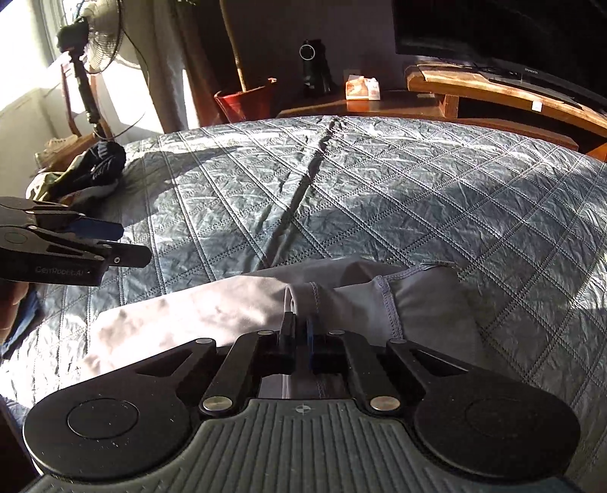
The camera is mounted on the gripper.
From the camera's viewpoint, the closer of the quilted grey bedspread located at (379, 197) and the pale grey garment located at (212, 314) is the pale grey garment.
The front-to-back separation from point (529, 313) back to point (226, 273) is 8.0 centimeters.
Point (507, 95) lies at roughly 61.6 centimeters from the camera.
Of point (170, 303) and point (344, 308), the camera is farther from point (170, 303).
